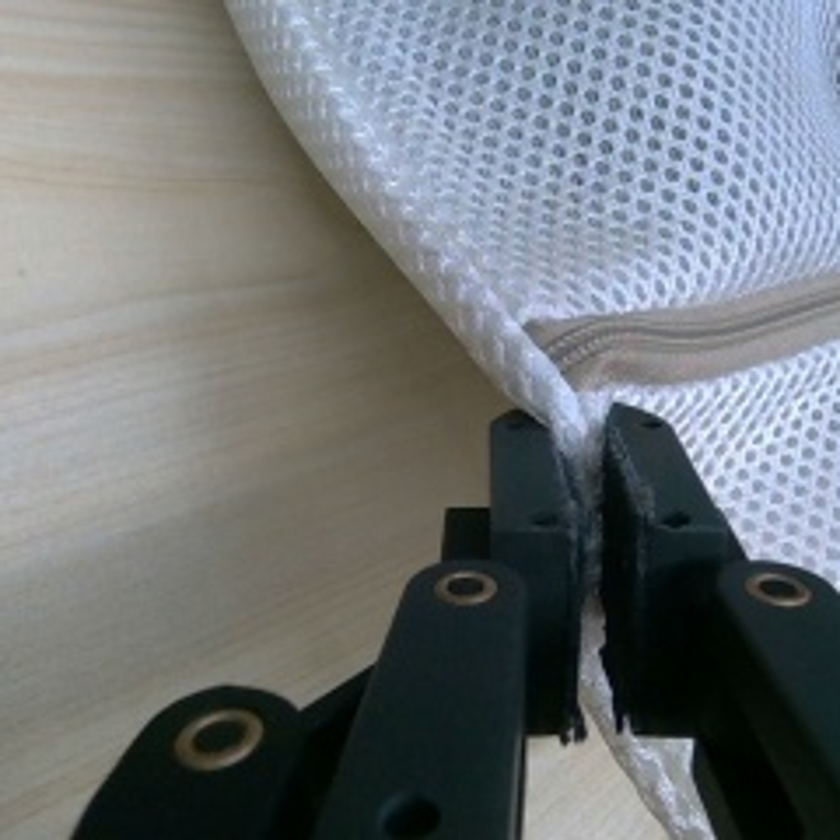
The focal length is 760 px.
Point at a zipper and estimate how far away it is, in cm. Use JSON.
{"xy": [691, 341], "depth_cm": 14.6}
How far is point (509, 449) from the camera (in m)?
0.098
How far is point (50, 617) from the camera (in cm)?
12.4
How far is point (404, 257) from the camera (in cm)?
12.6
